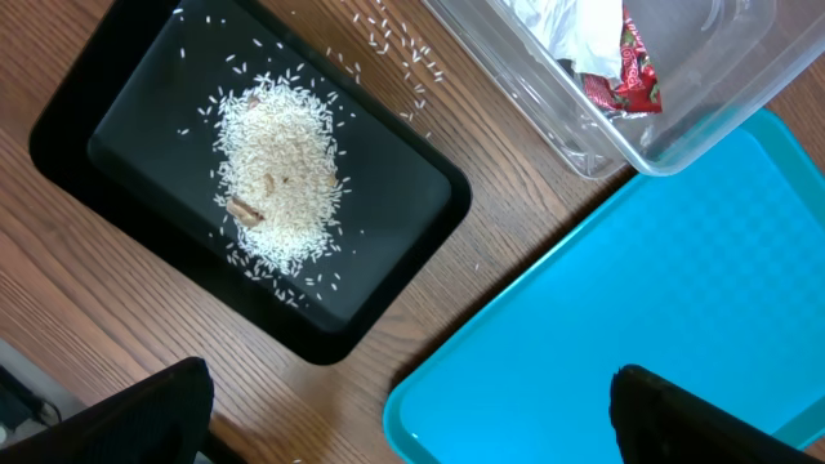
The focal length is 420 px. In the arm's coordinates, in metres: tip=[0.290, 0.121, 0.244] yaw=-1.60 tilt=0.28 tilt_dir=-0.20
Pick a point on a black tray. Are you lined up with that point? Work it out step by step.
Black tray: at (110, 150)
Spot straight below the gripper: (399, 219)
Error right in the image ≈ -0.226 m
Error up in the image ≈ 0.054 m
Image right, in the arm's axes = (cos(yaw), sin(yaw)) = (cos(-1.60), sin(-1.60)) = (-0.029, -1.000)
Image up, in the arm's axes = (-sin(yaw), cos(yaw)) = (1.000, -0.029)
Move = error right × image right + error up × image up = -0.226 × (-0.029, -1.000) + 0.054 × (1.000, -0.029) = (0.061, 0.224) m
Goal = tip + move = (0.290, 0.121) + (0.061, 0.224) = (0.351, 0.345) m
Distance to move = √(0.061² + 0.224²) = 0.232 m
Lined up (within 0.02 m)? 0.232 ≥ 0.02, so no
